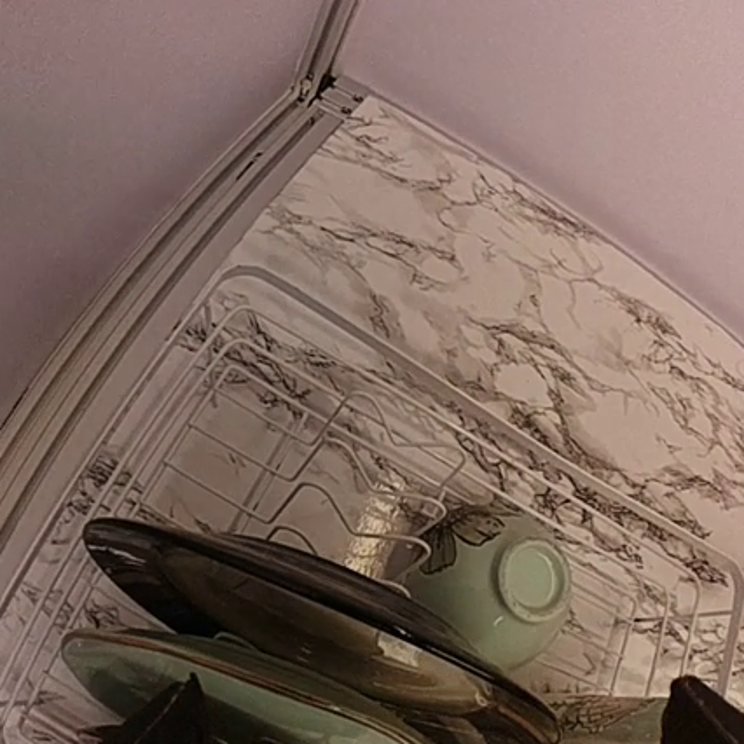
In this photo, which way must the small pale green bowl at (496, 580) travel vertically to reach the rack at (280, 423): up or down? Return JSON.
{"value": "up"}
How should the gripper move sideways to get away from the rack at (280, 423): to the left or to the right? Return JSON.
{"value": "right"}
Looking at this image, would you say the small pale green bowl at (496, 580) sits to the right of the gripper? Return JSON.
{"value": true}
